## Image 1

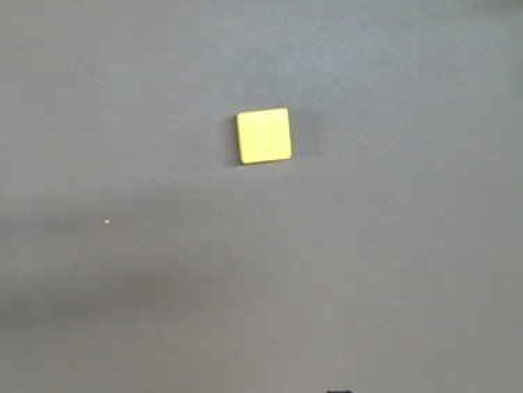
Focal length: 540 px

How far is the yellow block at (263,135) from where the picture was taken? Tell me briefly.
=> About 53.2 cm.
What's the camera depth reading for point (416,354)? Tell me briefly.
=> 63.1 cm from the camera.
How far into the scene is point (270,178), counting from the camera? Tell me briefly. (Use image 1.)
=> I'd say 59.0 cm.
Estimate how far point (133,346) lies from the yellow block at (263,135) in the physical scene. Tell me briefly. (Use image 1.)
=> Best guess: 28.6 cm.
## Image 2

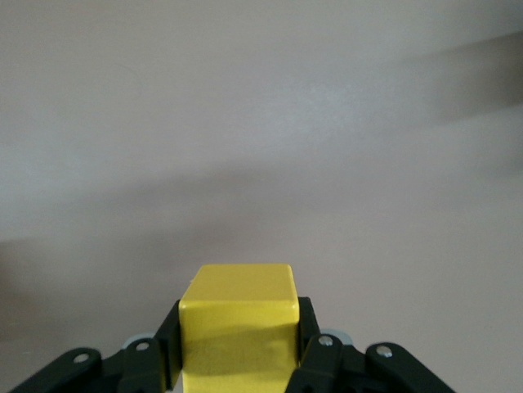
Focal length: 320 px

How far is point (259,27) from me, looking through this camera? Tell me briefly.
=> About 44.8 cm from the camera.
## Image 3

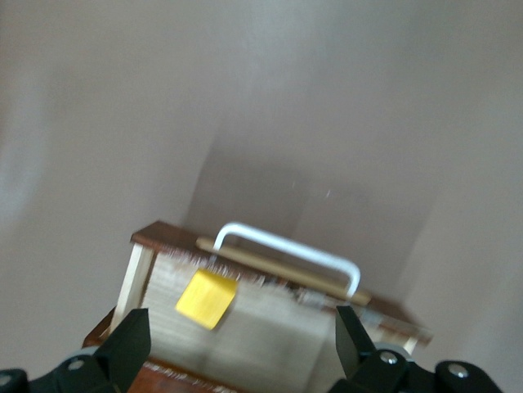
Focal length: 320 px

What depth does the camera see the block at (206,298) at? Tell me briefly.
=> It's about 34.3 cm away.
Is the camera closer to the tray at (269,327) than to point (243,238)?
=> Yes
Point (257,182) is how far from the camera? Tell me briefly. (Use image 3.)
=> It's roughly 48.6 cm from the lens.
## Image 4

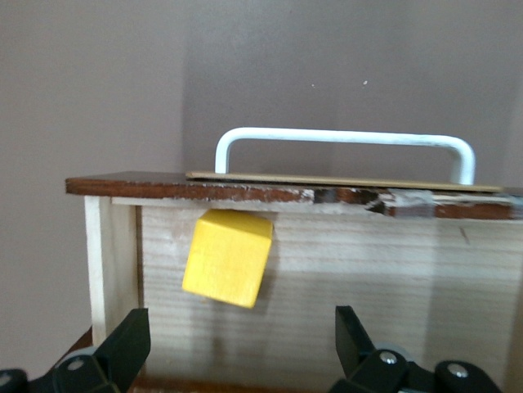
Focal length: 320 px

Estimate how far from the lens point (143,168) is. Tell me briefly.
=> That's 35.8 cm.
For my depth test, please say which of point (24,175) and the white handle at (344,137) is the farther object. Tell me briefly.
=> Point (24,175) sits farther back.
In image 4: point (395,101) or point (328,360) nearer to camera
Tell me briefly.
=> I'd say point (328,360).
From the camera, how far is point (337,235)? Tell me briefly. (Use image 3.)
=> Estimated at 49.7 cm.
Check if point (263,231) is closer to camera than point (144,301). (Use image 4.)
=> Yes
